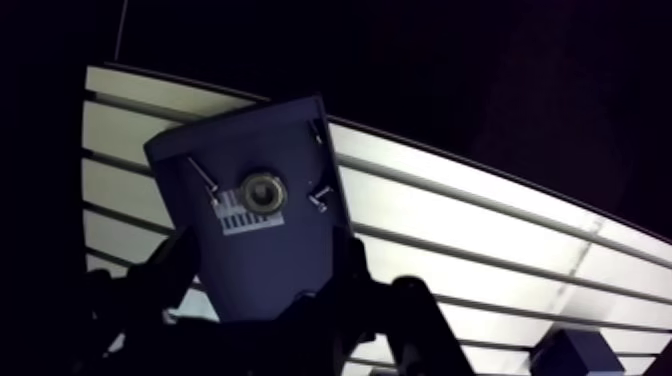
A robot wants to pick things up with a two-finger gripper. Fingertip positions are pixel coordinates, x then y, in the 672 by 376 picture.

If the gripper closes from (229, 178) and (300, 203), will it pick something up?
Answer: Yes

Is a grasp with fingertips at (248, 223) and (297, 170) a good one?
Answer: Yes

